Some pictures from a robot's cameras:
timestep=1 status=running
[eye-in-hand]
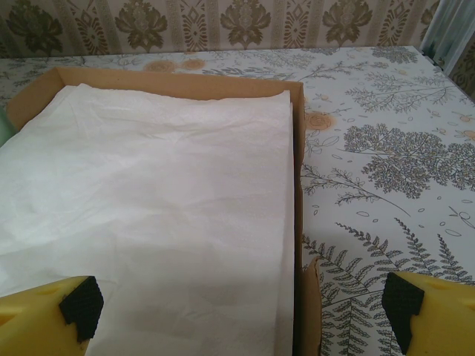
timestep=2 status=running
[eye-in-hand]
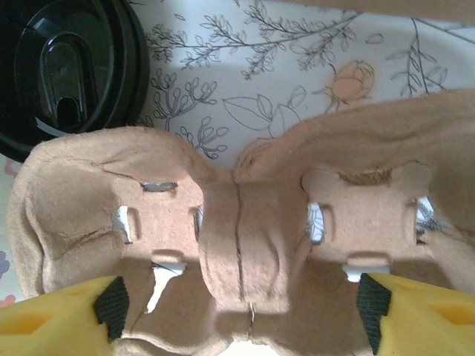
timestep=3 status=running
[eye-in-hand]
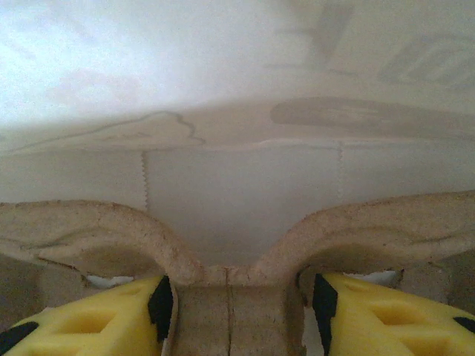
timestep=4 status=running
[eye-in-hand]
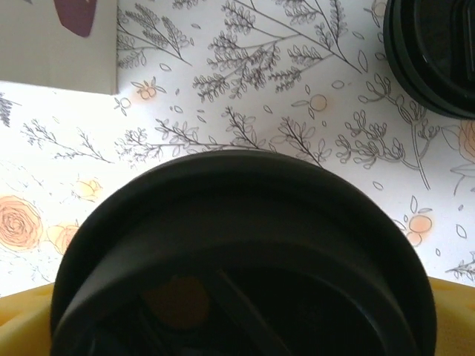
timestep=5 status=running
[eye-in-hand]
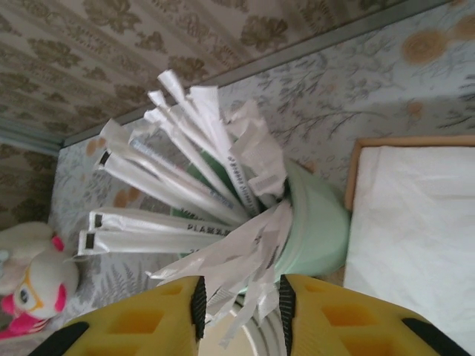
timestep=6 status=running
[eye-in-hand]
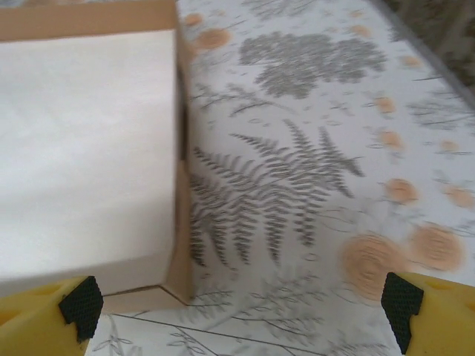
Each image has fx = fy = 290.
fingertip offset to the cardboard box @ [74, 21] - left 126 mm / up 88 mm / forward 180 mm
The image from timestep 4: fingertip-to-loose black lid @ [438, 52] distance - 139 mm
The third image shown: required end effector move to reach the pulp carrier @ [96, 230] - left 45 mm / up 20 mm / forward 4 mm
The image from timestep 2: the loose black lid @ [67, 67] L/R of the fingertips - left
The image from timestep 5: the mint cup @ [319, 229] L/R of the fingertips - right
